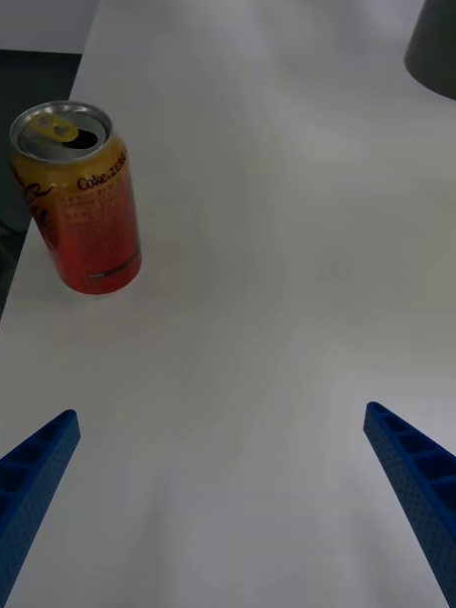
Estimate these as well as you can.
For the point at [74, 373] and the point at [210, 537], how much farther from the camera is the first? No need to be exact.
Depth difference is 4cm.
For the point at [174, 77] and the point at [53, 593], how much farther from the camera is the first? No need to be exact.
Depth difference is 28cm.
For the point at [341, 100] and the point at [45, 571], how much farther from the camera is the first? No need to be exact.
Depth difference is 29cm.
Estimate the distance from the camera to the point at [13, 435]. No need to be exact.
Depth: 24cm.
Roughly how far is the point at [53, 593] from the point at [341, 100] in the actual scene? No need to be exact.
roughly 56cm
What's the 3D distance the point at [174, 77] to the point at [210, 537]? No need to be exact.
~49cm
